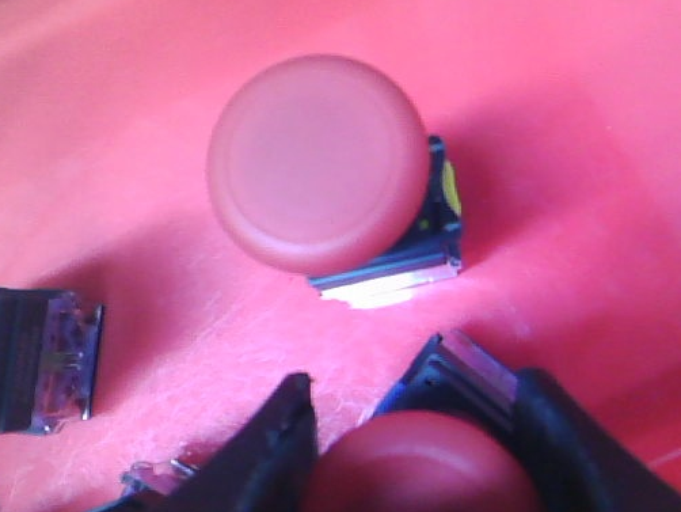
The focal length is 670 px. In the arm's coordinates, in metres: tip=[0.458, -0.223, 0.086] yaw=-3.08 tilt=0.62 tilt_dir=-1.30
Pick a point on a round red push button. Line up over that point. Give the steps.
Round red push button: at (425, 503)
Going straight down, the gripper lands at: (430, 424)
Gap right in the picture ~ 0.002 m
Gap up in the picture ~ -0.009 m
Picture right, in the arm's axes = (cos(yaw), sin(yaw)) = (cos(-3.08), sin(-3.08)) = (-0.998, -0.062)
Picture up, in the arm's axes = (-sin(yaw), cos(yaw)) = (0.062, -0.998)
Move = gap right * picture right + gap up * picture up = 0.002 * (-0.998, -0.062) + (-0.009) * (0.062, -0.998) = (-0.003, 0.009) m
New position = tip + move = (0.458, -0.223) + (-0.003, 0.009) = (0.455, -0.214) m
Length of the move = sqrt((-0.003)**2 + 0.009**2) = 0.009 m
Lined up before moving (within 0.02 m)? 0.009 < 0.02, so yes
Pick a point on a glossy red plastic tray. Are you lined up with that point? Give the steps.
Glossy red plastic tray: at (635, 109)
Going straight down, the gripper lands at: (430, 424)
Gap right in the picture ~ 0.051 m
Gap up in the picture ~ 0.083 m
Picture right, in the arm's axes = (cos(yaw), sin(yaw)) = (cos(-3.08), sin(-3.08)) = (-0.998, -0.062)
Picture up, in the arm's axes = (-sin(yaw), cos(yaw)) = (0.062, -0.998)
Move = gap right * picture right + gap up * picture up = 0.051 * (-0.998, -0.062) + 0.083 * (0.062, -0.998) = (-0.046, -0.086) m
New position = tip + move = (0.458, -0.223) + (-0.046, -0.086) = (0.412, -0.309) m
Length of the move = sqrt((-0.046)**2 + (-0.086)**2) = 0.098 m
Lined up (within 0.02 m)? 0.098 >= 0.02, so no
